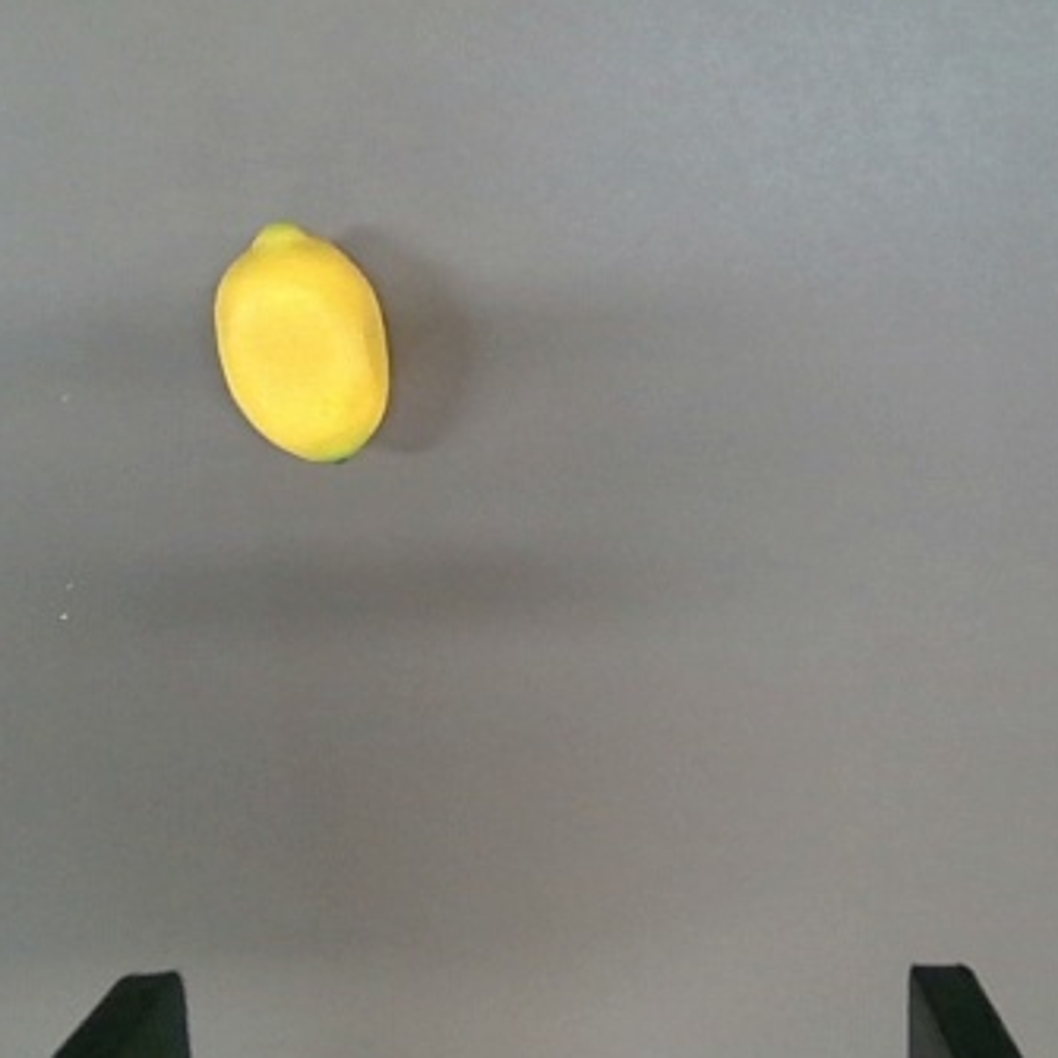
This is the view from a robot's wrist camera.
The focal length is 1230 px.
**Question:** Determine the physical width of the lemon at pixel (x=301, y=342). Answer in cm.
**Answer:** 6.1

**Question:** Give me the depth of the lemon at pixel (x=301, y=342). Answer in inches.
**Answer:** 17.8

